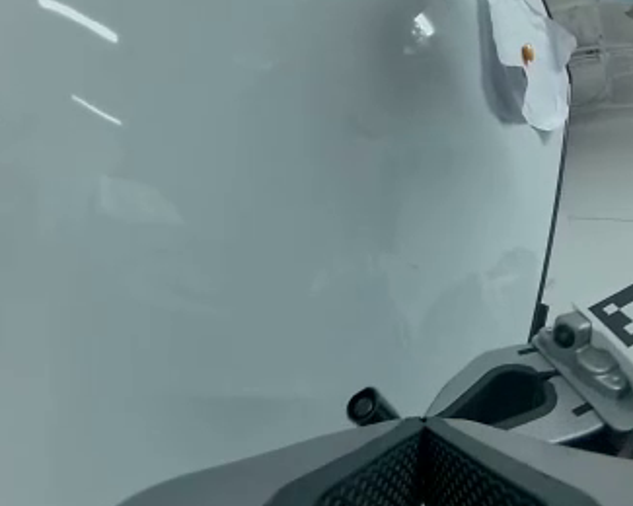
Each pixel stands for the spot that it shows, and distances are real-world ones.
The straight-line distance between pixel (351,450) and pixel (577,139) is 8.5 ft.
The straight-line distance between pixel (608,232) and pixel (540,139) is 5.6 ft.
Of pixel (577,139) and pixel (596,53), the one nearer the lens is pixel (596,53).
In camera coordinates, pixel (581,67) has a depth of 4.1 ft.
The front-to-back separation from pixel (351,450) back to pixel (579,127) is 4.9 ft.
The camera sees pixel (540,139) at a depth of 1.2 ft.
